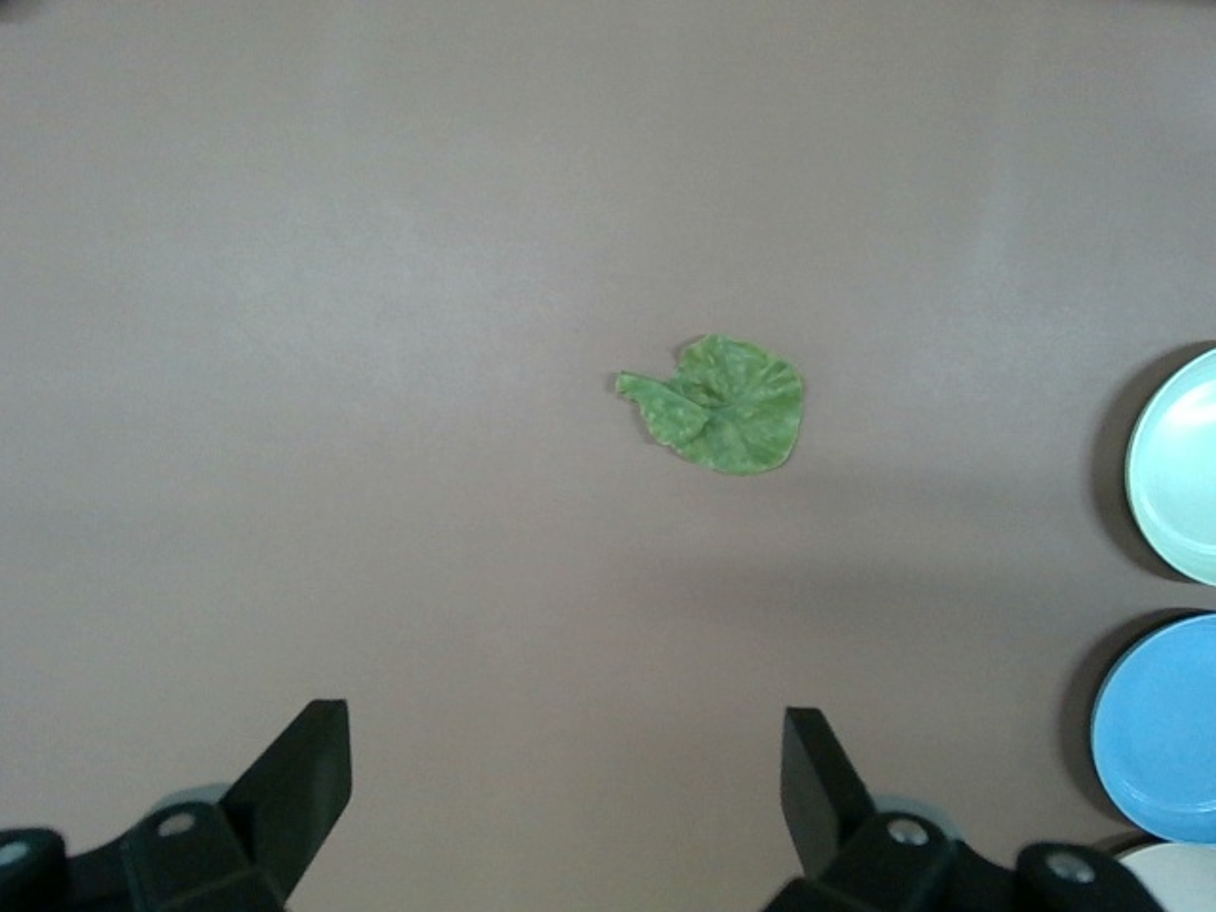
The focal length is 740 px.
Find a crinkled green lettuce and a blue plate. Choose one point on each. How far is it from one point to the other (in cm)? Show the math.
Crinkled green lettuce: at (728, 413), depth: about 58.3 cm
Blue plate: at (1154, 713), depth: about 60.3 cm
Gap across the image: about 43.3 cm
Depth gap = 60.3 - 58.3 = 2.0 cm
Total distance = sqrt(gap across the image^2 + depth gap^2) = sqrt(43.3^2 + 2.0^2) = 43.3 cm
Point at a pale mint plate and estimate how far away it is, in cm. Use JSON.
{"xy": [1171, 455], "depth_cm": 58.0}
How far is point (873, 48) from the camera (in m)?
0.558
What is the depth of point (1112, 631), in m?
0.606
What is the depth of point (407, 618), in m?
0.606
